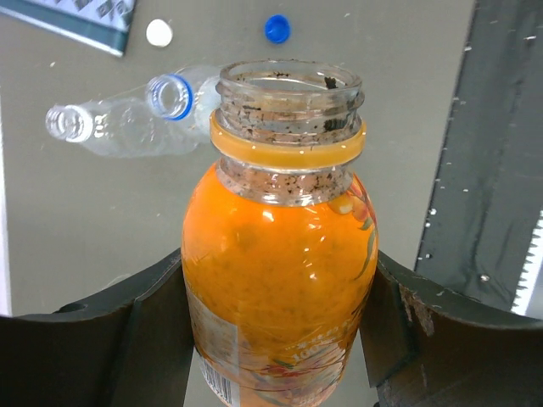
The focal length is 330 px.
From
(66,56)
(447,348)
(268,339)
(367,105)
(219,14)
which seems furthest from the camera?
(66,56)

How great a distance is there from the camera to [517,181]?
365 mm

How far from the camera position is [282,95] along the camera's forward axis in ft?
0.22

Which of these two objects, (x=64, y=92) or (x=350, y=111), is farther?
(x=64, y=92)

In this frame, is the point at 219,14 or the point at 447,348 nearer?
the point at 447,348

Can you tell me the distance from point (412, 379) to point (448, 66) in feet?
1.26

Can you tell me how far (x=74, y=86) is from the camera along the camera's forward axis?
20.34 inches

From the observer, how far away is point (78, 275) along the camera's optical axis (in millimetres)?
588

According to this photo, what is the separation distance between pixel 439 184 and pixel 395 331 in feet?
1.16

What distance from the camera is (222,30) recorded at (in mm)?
434

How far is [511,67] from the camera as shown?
35.0 cm

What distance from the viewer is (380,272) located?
0.316ft

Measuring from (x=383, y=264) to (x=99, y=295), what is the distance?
8.0cm

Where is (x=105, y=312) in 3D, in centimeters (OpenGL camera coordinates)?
(-3.4, -2.2, -6.6)

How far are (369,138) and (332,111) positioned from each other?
0.36 m

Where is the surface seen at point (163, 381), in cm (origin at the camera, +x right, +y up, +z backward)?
(-3.1, -5.0, -9.2)

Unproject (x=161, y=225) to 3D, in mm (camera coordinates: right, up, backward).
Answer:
(-178, -34, -517)

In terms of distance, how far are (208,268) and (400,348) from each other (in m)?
0.05

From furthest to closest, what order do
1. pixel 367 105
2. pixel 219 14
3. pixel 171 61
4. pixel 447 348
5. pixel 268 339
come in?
pixel 171 61
pixel 219 14
pixel 367 105
pixel 268 339
pixel 447 348

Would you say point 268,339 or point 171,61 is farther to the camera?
point 171,61

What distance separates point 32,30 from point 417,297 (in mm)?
678

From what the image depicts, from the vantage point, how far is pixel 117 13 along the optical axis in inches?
17.81

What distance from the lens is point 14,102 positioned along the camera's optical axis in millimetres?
558
